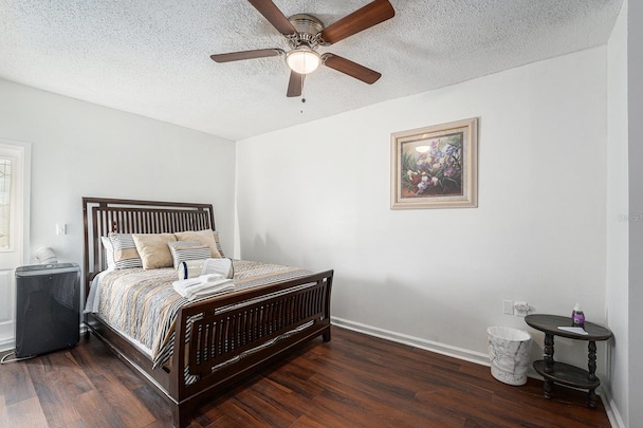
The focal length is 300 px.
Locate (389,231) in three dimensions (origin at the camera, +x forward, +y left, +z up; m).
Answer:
(3.20, -0.73, -0.19)

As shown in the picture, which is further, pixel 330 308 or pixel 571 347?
pixel 330 308

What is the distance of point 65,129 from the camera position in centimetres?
314

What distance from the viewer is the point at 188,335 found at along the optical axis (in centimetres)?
181

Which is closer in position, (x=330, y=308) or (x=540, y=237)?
(x=540, y=237)

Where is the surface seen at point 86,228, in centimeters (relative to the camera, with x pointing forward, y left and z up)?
(322, 257, -16)

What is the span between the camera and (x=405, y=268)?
3.08m

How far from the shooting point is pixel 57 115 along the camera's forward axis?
309 cm

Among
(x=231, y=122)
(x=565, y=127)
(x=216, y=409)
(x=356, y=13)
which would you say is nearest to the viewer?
(x=356, y=13)

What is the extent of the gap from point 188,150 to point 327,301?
2903 millimetres

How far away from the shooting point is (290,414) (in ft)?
6.22

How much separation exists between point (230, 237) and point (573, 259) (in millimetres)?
4192

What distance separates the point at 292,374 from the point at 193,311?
1.08 m

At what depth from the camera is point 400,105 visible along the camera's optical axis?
3166mm

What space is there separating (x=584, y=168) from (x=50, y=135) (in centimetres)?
483

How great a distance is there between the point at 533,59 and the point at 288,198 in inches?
115

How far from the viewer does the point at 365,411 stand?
1.95 meters

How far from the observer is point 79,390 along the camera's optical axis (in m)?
2.11

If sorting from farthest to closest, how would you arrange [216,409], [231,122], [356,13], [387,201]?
[231,122]
[387,201]
[216,409]
[356,13]

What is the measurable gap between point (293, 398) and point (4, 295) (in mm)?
2953

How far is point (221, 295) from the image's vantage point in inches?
85.1

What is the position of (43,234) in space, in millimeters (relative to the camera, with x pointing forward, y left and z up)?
(2991, 2826, -206)

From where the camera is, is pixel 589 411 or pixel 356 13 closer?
pixel 356 13
